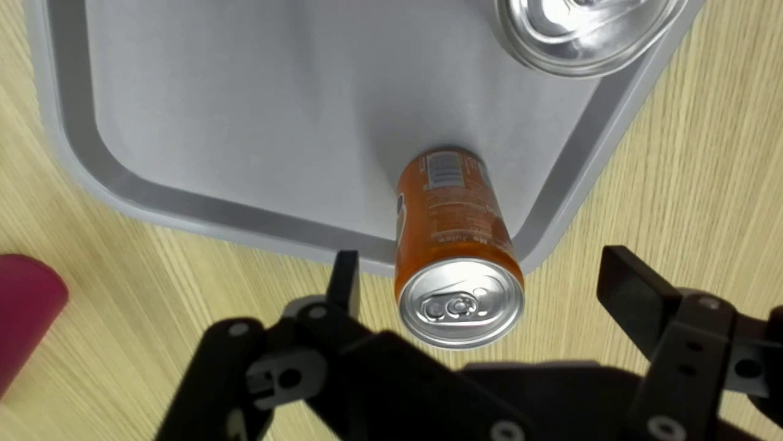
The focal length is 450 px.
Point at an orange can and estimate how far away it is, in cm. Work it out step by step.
Pixel: (450, 214)
Edge pixels: (396, 250), (512, 246)
Size in pixels = sqrt((512 - 396)^2 + (250 - 246)^2) = 116 px
Actual size: about 5.3 cm
Distance from the camera = focal length * actual size / size in pixels = 450 * 5.3 / 116 = 20.6 cm
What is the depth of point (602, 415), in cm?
8.0
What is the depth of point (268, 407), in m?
0.10
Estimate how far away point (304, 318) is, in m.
0.11
